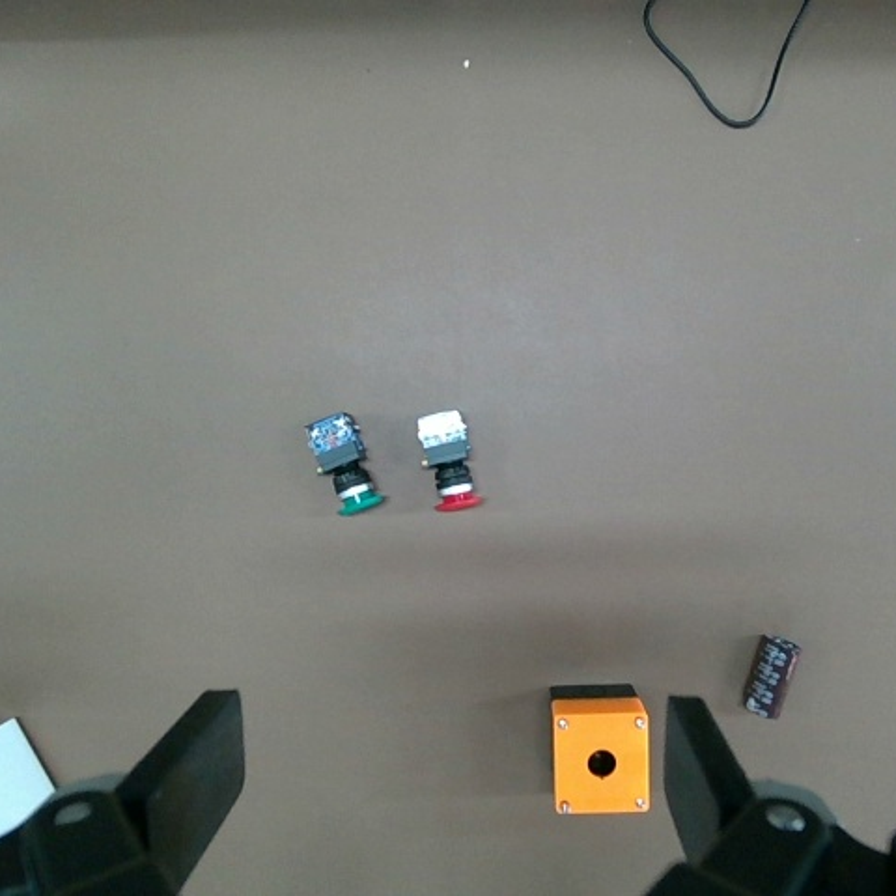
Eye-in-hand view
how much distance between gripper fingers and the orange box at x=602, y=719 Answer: approximately 42 cm
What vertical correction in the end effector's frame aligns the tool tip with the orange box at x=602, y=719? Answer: 19 cm down
